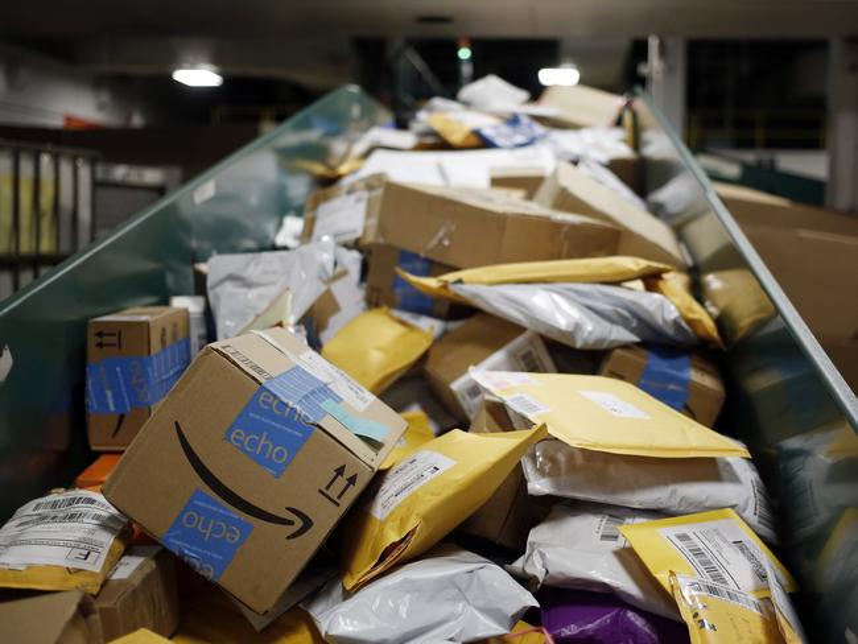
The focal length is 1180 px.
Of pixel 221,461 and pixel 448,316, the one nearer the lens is pixel 221,461.
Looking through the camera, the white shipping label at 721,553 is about 109 centimeters away.
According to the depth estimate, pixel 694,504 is 118 centimeters from the camera.
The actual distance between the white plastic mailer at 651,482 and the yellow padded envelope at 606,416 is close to 8 centimeters.
